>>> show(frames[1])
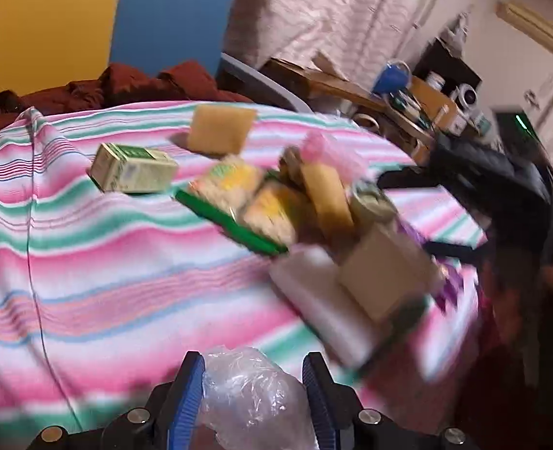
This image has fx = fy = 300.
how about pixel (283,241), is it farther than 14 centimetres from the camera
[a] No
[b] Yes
[b]

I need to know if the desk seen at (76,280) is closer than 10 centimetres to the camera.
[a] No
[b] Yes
[a]

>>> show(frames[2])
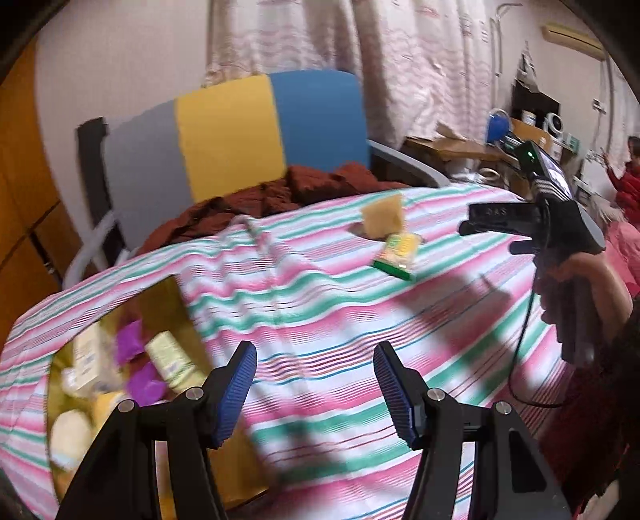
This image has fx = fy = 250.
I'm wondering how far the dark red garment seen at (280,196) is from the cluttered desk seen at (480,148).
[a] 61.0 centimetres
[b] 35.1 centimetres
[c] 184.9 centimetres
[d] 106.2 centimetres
[d]

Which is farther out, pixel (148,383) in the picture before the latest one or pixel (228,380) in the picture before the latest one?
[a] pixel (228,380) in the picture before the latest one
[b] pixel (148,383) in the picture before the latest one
[b]

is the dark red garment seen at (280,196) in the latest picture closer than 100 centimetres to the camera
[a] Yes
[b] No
[a]

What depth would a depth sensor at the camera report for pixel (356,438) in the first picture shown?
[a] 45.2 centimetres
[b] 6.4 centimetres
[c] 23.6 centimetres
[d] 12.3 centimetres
[b]

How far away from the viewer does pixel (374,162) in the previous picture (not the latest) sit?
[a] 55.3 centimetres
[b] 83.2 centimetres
[a]

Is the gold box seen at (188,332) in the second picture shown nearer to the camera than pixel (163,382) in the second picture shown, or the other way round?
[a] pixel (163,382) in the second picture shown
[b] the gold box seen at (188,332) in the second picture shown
[a]

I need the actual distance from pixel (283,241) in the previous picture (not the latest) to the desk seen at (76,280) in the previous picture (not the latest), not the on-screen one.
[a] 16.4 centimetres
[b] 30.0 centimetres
[a]

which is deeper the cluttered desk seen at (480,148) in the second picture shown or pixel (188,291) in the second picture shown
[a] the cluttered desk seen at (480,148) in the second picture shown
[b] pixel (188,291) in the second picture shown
[a]

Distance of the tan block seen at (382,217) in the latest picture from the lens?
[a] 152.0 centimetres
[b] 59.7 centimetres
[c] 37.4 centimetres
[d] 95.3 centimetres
[c]

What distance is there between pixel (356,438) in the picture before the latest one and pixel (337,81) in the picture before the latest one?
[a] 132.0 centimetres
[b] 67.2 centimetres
[a]

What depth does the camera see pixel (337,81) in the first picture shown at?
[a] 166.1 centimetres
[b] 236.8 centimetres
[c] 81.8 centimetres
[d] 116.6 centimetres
[d]

